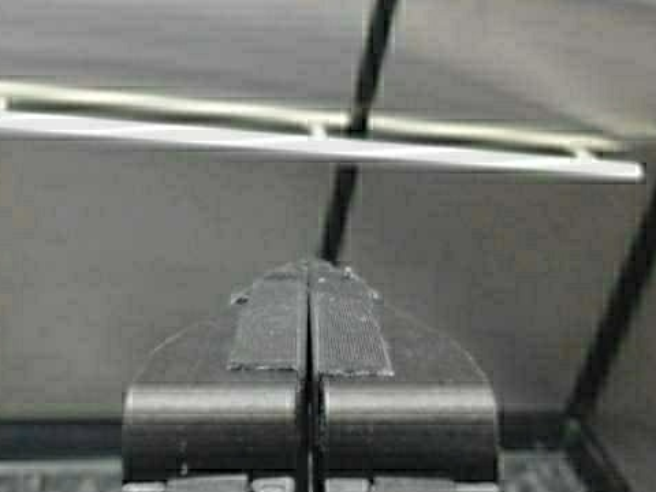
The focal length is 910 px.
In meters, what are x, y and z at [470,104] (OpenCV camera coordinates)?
(0.209, -0.207, 1.332)

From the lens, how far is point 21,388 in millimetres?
1413

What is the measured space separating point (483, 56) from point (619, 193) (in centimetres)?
36.2

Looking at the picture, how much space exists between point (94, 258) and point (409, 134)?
49.3cm

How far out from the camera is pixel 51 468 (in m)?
1.491

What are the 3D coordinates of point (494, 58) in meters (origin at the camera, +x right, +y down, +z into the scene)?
(0.237, -0.269, 1.302)

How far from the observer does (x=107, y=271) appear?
133.5 centimetres

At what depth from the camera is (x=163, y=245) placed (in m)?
1.334

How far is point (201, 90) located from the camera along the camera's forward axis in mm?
1224

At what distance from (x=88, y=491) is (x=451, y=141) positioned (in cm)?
80.6

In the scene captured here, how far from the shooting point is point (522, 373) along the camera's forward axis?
1644mm

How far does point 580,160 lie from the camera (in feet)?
4.463

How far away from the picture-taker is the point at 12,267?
1.297m

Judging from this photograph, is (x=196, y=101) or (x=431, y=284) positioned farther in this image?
(x=431, y=284)

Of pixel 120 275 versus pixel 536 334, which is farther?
pixel 536 334

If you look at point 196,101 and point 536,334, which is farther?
point 536,334

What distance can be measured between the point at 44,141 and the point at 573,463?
1151 mm

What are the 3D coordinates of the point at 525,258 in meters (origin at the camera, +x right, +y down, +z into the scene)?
(0.326, 0.022, 1.505)

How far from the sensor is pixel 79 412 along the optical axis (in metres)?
1.460

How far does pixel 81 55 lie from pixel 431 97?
488mm

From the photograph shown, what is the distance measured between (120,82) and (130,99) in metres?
0.026
